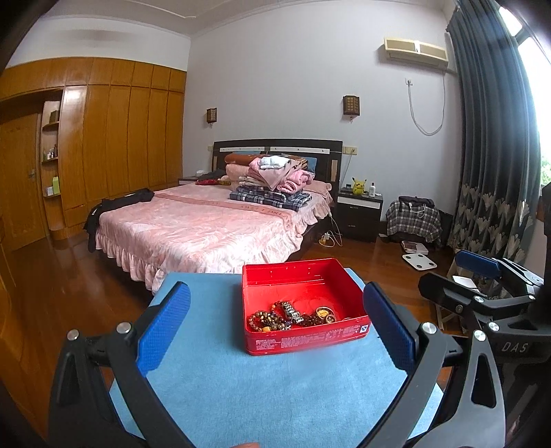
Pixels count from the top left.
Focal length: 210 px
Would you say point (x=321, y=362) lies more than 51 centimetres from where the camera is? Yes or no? No.
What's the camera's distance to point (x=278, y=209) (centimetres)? About 150.5 centimetres.
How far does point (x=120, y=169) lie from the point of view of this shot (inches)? About 95.3 inches.
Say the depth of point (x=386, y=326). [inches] About 3.2 inches.
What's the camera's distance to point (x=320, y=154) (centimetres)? About 239.3 centimetres.
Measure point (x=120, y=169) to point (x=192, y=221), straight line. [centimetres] About 239.3 centimetres.
